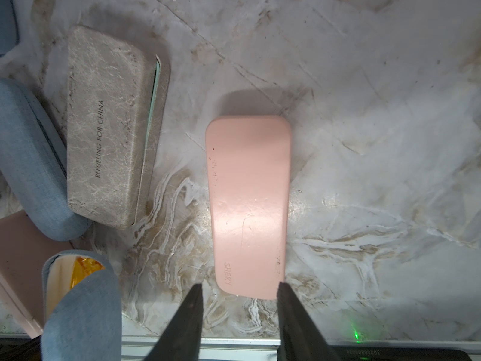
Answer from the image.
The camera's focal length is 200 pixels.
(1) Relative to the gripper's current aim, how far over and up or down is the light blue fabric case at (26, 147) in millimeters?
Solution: Left by 203 millimetres, up by 28 millimetres.
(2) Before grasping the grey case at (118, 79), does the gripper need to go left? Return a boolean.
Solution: True
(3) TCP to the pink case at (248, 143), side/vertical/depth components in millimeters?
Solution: Right by 4 millimetres, up by 41 millimetres, forward by 89 millimetres.
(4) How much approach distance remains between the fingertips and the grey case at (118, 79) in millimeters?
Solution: About 109 millimetres.
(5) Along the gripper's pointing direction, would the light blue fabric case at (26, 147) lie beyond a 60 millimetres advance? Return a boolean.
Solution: True
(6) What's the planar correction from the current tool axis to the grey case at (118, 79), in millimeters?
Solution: Left by 97 millimetres, up by 82 millimetres.
